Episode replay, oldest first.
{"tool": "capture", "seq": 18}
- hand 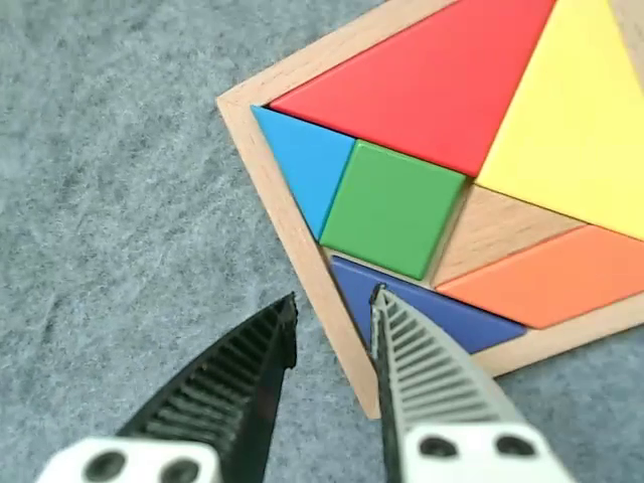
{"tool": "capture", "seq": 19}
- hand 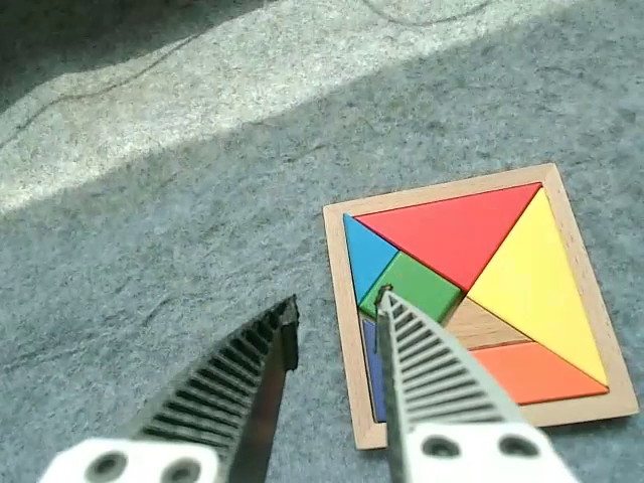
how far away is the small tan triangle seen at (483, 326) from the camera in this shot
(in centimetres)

20.9 centimeters.

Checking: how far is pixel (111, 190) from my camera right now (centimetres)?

Somewhere near 28.3 centimeters.

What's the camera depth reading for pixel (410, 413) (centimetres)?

8.4 centimeters, roughly.

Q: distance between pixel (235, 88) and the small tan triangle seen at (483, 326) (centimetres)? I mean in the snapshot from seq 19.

It comes to 20.8 centimeters.

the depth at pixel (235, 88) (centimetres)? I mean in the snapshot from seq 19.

Estimated at 29.5 centimeters.

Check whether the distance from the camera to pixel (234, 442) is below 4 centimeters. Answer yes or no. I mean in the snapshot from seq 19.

no

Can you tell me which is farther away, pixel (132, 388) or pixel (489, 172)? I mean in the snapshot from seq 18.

That would be pixel (132, 388).

